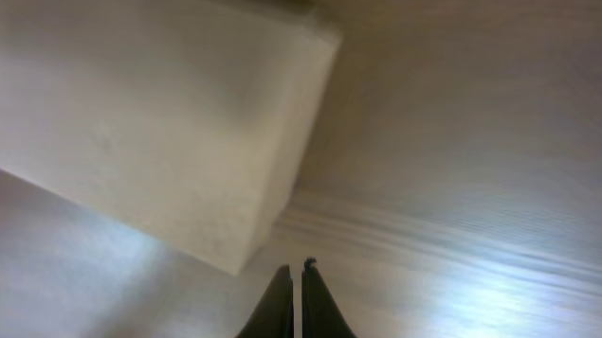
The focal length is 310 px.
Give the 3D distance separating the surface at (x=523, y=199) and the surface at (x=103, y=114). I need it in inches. Approx. 11.1 inches.
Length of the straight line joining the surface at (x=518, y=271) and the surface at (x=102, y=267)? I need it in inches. Approx. 16.3 inches.
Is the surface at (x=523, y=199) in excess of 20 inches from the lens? No.
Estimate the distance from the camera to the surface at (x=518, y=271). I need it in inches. Approx. 9.5 inches.
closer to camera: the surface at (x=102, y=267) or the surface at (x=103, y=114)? The surface at (x=103, y=114).
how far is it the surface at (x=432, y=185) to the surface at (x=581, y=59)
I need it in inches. Approx. 4.7 inches.
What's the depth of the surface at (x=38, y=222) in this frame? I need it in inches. Approx. 13.9 inches.
